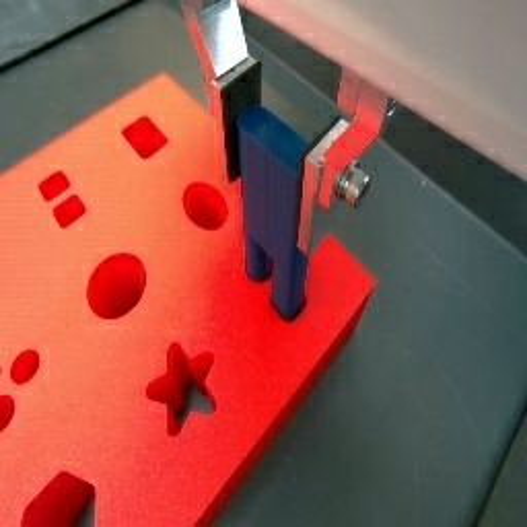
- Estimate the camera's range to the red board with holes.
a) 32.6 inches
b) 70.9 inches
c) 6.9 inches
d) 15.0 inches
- c
